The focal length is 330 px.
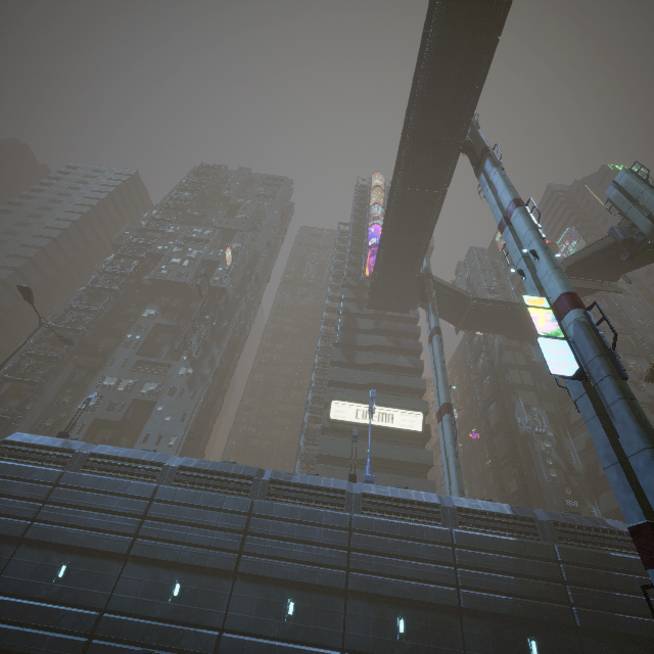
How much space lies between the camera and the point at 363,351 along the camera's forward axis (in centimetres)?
4431

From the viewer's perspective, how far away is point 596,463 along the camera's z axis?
33.6 metres

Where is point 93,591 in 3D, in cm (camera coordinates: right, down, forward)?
(-1201, 1358, 1681)

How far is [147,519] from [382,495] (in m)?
14.2

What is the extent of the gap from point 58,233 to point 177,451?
51.0 metres

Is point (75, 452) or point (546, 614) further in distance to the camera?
point (75, 452)

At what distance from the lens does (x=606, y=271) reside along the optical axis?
3159cm

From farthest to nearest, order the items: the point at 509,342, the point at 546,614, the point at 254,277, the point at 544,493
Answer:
the point at 254,277
the point at 509,342
the point at 544,493
the point at 546,614

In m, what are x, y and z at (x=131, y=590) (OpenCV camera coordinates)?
(-10.14, 13.63, 16.94)

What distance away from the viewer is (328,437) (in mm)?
34812

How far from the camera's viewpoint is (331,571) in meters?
17.8

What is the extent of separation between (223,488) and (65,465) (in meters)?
10.2

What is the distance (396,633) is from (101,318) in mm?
48433

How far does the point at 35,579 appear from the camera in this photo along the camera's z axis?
17.0m

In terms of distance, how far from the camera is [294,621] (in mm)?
16500

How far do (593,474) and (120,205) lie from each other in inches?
3760

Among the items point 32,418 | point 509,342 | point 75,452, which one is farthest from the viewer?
point 509,342

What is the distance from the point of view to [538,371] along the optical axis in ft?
143

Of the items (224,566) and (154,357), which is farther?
(154,357)

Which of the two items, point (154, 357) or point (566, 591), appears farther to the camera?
point (154, 357)

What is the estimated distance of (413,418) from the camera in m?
36.2

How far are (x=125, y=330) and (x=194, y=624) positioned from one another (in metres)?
39.6

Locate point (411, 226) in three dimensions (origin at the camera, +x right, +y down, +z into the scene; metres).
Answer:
(9.57, -11.43, 37.12)
